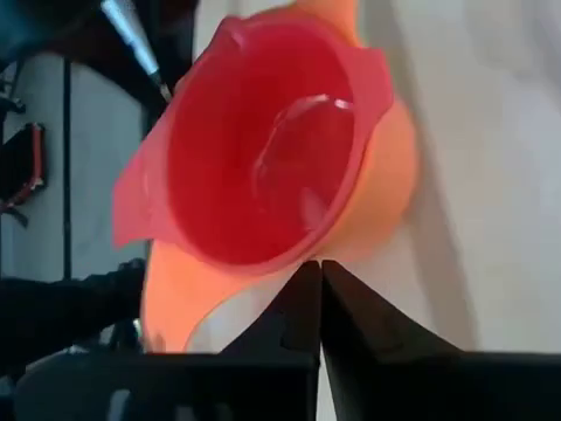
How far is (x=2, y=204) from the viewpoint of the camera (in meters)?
1.888

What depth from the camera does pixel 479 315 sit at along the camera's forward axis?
0.118m

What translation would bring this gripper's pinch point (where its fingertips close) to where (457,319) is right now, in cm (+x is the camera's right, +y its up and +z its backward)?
(4.6, -1.6, -1.3)

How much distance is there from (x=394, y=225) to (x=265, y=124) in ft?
0.242

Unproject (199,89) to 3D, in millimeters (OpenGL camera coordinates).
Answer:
(-33, 50, -156)

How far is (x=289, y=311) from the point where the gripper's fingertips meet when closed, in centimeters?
3.8

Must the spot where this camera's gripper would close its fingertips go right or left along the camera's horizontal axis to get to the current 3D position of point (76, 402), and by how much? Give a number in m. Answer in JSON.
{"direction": "left", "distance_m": 0.030}

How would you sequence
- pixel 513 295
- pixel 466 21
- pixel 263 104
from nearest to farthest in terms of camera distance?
pixel 513 295
pixel 466 21
pixel 263 104

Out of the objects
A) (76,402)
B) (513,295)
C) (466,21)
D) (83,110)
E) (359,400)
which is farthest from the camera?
(83,110)

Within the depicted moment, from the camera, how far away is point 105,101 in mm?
1621

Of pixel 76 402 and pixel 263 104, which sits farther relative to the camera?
pixel 263 104

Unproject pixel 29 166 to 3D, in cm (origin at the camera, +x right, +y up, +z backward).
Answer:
(-118.5, 20.7, -177.9)

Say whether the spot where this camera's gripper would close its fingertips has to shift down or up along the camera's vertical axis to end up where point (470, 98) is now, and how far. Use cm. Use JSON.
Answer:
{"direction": "up", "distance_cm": 5.8}

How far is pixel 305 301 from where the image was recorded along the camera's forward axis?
3.04 inches

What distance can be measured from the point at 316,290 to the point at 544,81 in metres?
0.103

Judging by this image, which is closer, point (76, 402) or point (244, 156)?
point (76, 402)

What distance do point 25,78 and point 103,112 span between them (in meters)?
0.907

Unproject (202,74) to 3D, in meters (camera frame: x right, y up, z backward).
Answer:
(-0.031, 0.055, -0.152)

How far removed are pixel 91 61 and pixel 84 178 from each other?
5.520ft

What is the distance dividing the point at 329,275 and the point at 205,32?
6.92 inches

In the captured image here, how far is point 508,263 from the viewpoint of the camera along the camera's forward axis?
0.382ft

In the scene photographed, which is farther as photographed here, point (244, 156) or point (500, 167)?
point (244, 156)

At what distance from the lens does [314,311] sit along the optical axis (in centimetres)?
7.3

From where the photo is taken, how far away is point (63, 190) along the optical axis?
170.0cm

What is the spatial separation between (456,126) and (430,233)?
38mm

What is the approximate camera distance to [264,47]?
0.467 feet

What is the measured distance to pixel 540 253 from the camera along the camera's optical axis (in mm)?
113
